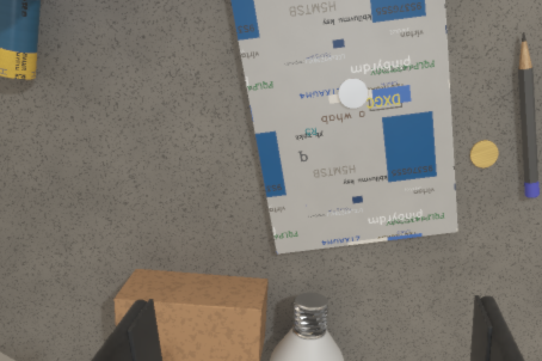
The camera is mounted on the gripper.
For the jaws to point directly at the battery seen at (14,35), the camera frame direction is up.
In the eye-in-hand camera, the up/down gap between the gripper's aim and the book seen at (302,72) is 31 millimeters up.
The lateral shift required before the jaws line up with the coin seen at (484,153) is 104 millimeters to the right.
The pencil seen at (528,122) sits 310 millimeters from the gripper's fingertips.
You point straight at the point at (41,57) after moving 200 millimeters to the left and 39 millimeters up.
The side of the gripper that the bulb seen at (307,356) is on is the left.
